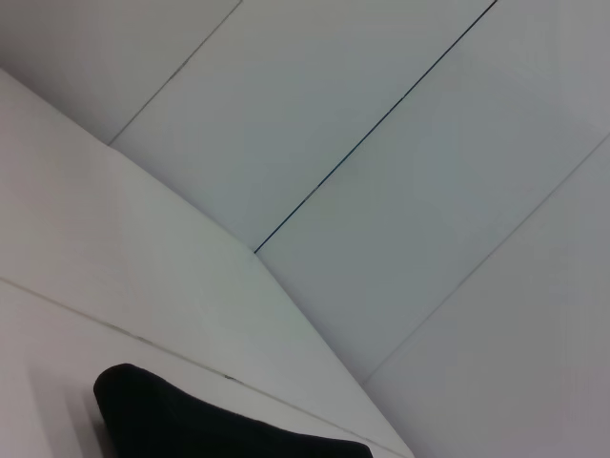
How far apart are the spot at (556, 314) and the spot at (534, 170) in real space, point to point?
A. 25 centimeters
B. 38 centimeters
A
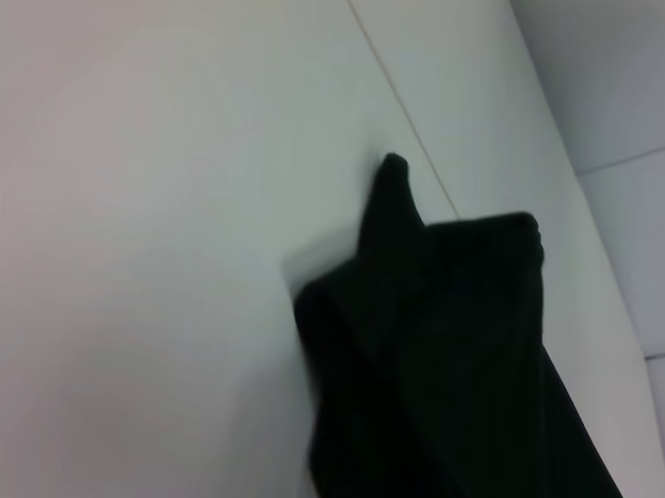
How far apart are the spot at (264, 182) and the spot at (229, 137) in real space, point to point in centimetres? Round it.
2 centimeters.
